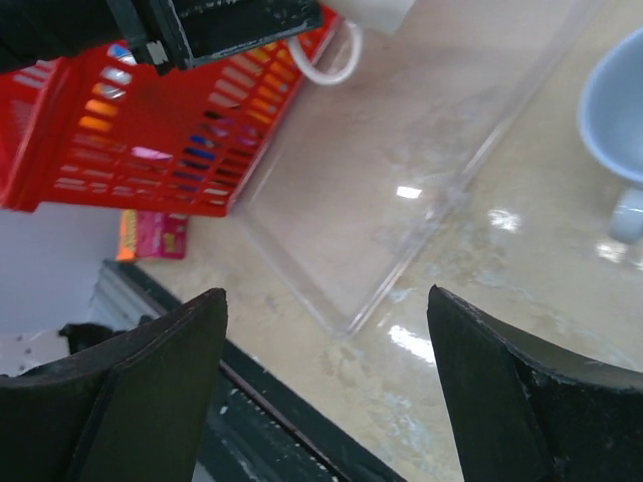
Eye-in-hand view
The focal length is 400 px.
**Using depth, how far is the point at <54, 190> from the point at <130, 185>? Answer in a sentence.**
Between the point at <54, 190> and the point at <130, 185>, the distance is 0.069 m.

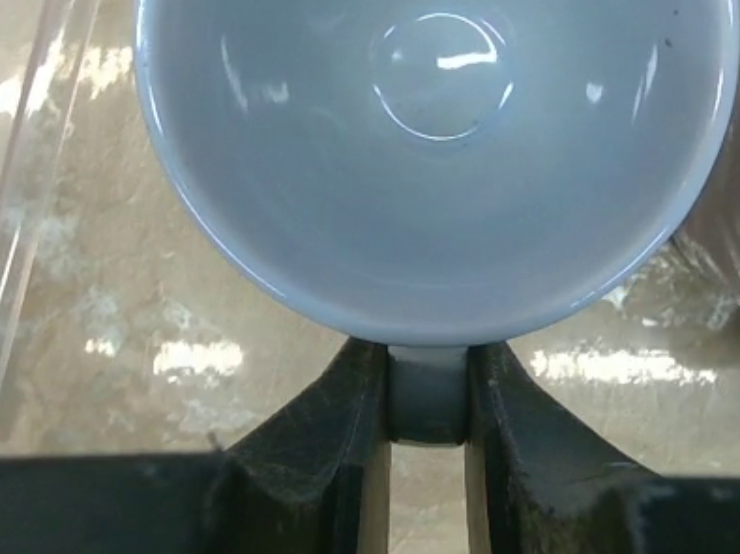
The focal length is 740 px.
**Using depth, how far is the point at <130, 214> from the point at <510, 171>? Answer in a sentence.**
Between the point at <130, 214> and the point at <510, 171>, the distance is 0.130 m.

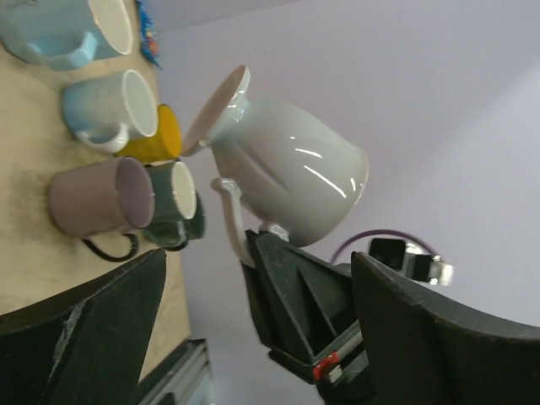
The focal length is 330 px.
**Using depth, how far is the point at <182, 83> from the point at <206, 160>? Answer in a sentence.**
Between the point at <182, 83> and the point at <206, 160>, the distance is 0.196 m.

